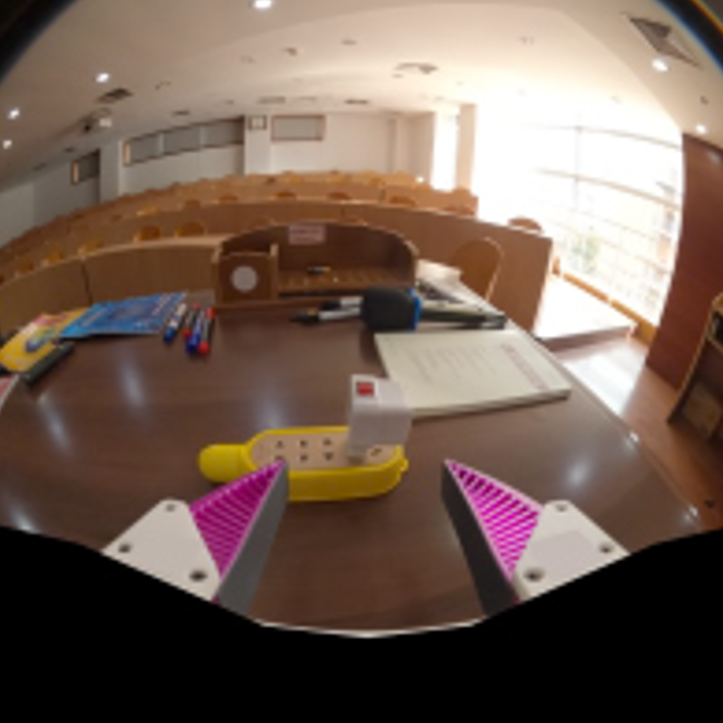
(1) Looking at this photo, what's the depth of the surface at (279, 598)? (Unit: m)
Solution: 0.18
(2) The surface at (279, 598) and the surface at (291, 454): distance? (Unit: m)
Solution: 0.13
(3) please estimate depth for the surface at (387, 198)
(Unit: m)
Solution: 3.48
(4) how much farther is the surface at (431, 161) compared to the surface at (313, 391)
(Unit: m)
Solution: 5.14
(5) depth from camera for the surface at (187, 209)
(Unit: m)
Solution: 2.85
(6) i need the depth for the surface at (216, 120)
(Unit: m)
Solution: 5.03
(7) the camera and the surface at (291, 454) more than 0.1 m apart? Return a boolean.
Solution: true
